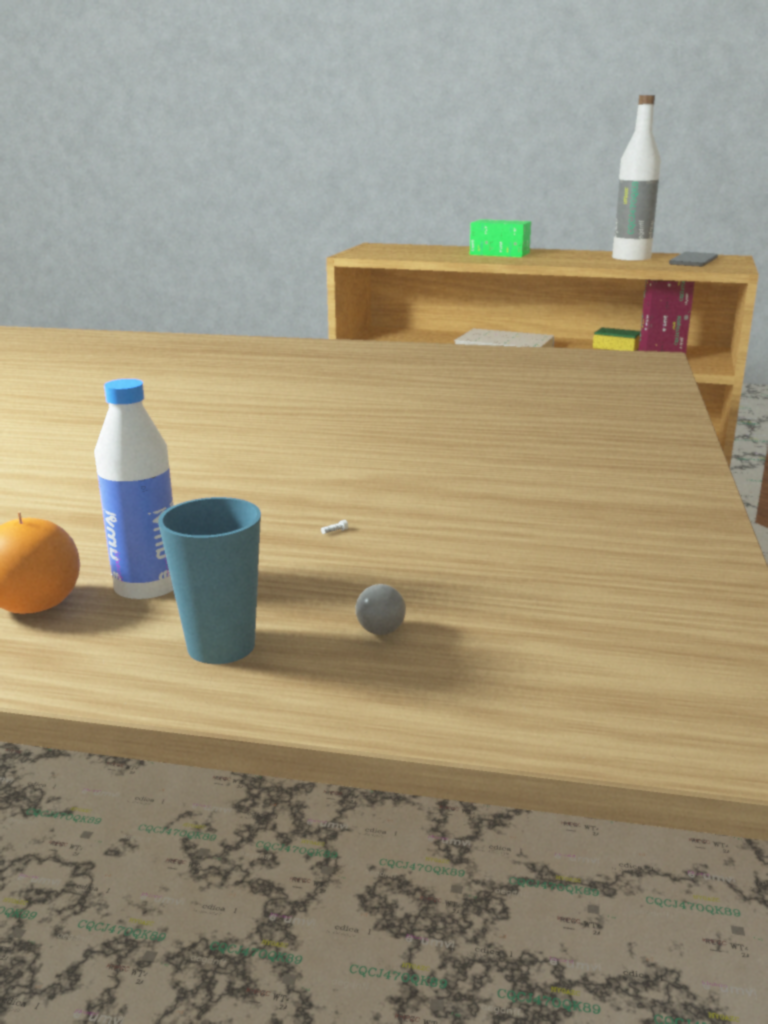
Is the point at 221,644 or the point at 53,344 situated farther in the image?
the point at 53,344

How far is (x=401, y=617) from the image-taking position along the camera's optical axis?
72.5 cm

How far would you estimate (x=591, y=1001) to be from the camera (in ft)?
3.94

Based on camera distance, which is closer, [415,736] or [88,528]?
[415,736]

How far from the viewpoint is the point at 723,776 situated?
0.58 metres

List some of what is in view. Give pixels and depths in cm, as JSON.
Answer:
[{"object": "bottle", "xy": [134, 492], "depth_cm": 75.8}]

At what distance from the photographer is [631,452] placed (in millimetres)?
1126

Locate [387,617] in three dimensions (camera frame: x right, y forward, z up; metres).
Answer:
(0.003, 0.717, -0.081)

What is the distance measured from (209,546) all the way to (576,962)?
3.021 ft

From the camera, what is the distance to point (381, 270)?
214.7 centimetres

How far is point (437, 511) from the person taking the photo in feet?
3.17

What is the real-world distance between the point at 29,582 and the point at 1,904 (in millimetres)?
850

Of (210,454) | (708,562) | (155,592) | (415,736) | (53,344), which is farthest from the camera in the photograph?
(53,344)

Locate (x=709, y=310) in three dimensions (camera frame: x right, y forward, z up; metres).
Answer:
(0.685, 1.970, 0.424)

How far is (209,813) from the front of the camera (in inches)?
60.15

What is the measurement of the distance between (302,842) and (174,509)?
0.93 meters

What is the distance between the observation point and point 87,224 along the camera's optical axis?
177.39 inches

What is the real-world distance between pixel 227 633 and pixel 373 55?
3.70 m
